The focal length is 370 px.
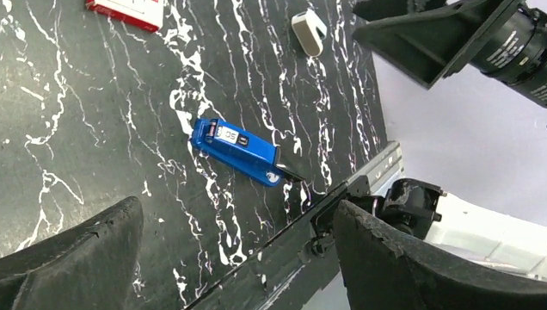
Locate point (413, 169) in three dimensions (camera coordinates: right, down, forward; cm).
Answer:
(31.0, 3.2, 85.6)

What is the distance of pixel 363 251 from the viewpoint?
0.114 m

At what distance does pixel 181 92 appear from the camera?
386 mm

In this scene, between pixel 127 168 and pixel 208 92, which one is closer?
pixel 127 168

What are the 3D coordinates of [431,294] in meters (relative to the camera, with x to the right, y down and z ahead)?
(0.031, 0.027, 0.075)

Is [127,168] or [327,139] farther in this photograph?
[327,139]

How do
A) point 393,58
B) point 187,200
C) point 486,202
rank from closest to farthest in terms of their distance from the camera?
point 393,58
point 187,200
point 486,202

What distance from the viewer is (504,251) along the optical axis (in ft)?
1.683

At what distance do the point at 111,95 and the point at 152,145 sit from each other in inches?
2.42

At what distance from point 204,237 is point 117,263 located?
0.291m

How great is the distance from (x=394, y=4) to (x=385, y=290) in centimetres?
35.7

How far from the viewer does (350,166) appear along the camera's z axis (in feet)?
2.248

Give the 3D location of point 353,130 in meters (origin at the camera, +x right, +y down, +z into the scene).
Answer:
(0.145, -0.045, 0.701)

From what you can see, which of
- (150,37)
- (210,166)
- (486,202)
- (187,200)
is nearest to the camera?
(150,37)

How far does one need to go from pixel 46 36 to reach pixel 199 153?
0.181 m

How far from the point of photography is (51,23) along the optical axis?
284mm

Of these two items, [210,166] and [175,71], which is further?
[210,166]

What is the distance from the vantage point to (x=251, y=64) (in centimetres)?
47.9

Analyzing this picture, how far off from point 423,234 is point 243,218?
264 mm

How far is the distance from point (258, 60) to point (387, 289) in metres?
0.428

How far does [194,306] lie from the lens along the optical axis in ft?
1.262

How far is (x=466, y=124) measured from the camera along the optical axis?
76.2 centimetres

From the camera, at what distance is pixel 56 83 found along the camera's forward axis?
0.932 ft
